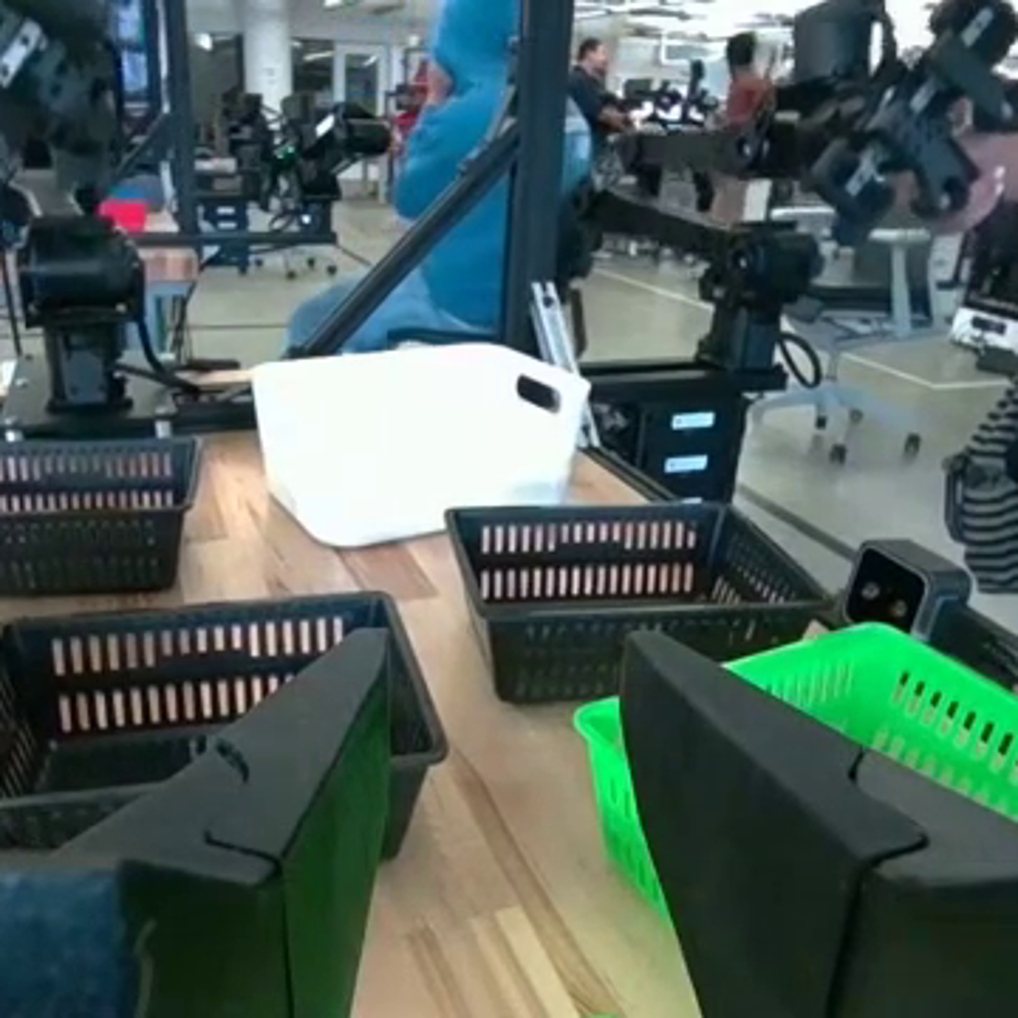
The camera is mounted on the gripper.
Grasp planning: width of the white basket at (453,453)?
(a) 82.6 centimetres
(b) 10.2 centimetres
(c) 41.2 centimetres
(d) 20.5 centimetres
d
